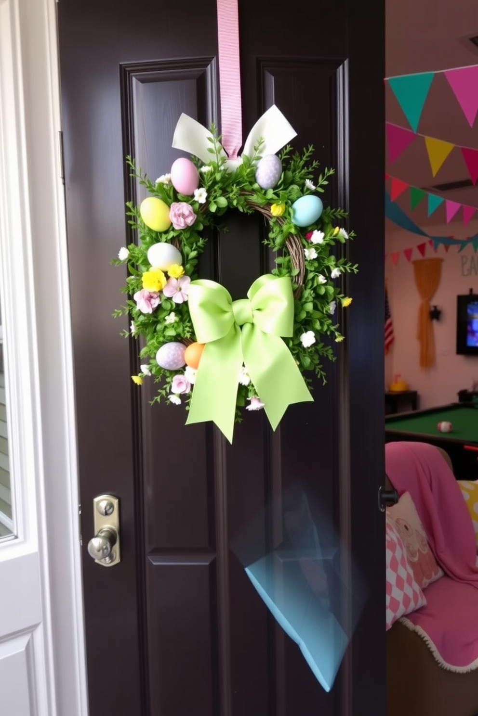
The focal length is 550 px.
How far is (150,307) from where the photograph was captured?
3.72 ft

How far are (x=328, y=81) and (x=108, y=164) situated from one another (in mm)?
553

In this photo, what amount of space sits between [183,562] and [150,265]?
0.74 metres

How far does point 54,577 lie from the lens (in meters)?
1.47

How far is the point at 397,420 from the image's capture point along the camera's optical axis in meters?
4.61

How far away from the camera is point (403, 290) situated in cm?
743

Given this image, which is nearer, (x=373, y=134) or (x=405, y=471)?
(x=373, y=134)

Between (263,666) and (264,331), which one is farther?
(263,666)

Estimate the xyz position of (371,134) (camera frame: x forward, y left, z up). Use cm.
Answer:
(135, -32, 55)

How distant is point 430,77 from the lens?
2482 mm

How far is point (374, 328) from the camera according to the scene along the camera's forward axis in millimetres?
1403

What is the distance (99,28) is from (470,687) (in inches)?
93.1

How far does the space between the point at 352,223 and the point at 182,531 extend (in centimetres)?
87

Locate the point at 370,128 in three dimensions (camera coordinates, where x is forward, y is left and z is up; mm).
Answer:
(1344, -320, 559)

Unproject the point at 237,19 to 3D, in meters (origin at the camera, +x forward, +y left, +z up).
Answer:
(1.23, 0.00, 0.76)

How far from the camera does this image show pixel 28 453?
4.71 feet

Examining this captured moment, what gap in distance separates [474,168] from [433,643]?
11.5 feet

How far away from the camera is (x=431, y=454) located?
8.62 feet

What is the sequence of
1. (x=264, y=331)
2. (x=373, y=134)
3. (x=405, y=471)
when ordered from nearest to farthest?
(x=264, y=331)
(x=373, y=134)
(x=405, y=471)

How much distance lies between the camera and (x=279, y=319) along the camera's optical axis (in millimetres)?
1080

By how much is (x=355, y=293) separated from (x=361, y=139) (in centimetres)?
37

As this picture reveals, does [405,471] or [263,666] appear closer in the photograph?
[263,666]

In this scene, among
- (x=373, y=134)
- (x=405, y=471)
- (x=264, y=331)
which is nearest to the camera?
(x=264, y=331)
